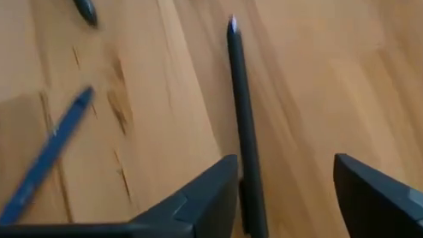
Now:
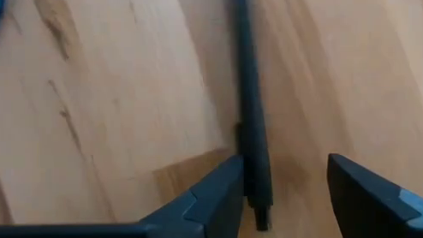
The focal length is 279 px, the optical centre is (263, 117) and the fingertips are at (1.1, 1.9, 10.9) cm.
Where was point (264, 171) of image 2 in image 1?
[260, 208]
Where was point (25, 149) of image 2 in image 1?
[92, 197]
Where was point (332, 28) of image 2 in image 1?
[308, 105]
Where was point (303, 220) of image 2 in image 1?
out of view
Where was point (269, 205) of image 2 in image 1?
out of view
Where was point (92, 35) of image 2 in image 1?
[142, 117]
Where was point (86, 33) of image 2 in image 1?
[138, 116]
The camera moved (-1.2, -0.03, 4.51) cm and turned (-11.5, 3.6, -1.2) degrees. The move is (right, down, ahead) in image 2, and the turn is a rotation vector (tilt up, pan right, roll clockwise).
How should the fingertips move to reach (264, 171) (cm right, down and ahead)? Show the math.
Same point in image 1: (260, 208)
Lens distortion: small
With the camera's turn undone = (260, 208) rotated by (11.5, -3.6, 1.2) degrees = (242, 149)
Shift in x = 242 − 264 = -22 px
Pixels from centre = 242 − 263 = -21 px
Depth = (focal length × move right − pixels from centre × move ahead) / shift = (279 × (-1.2) − (-21) × 4.51) / (-22) = (-334.8 − (-94.71)) / (-22) = -240.09 / (-22) = 10.9 cm
Right of the camera = (x − centre x) × depth / focal length = (264 − 263) × 10.9 / 279 = 0.0 cm
Down from the camera = (y − centre y) × depth / focal length = (171 − 117) × 10.9 / 279 = 2.1 cm
Offset = (right, down, depth) − fingertips = (0.0, 2.1, 10.9) − (1.1, 1.9, 10.9) = (-1.1, 0.2, 0.0) cm
Would closing now pinch that exact spot? yes
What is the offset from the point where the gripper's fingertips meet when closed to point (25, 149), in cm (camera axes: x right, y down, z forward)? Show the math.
Same point in image 1: (92, 197)
Lens distortion: small
With the camera's turn undone = (92, 197) rotated by (11.5, -3.6, 1.2) degrees = (73, 137)
Shift in x = 73 − 25 = 48 px
Pixels from centre = 73 − 263 = -190 px
Depth = (focal length × move right − pixels from centre × move ahead) / shift = (279 × (-1.2) − (-190) × 4.51) / 48 = (-334.8 − (-856.9)) / 48 = 522.1 / 48 = 10.9 cm
Right of the camera ≈ -9.5 cm
Down from the camera ≈ 1.3 cm
Offset = (right, down, depth) − fingertips = (-9.5, 1.3, 10.9) − (1.1, 1.9, 10.9) = (-10.6, -0.6, 0.0) cm
Would closing now pinch that exact spot? no
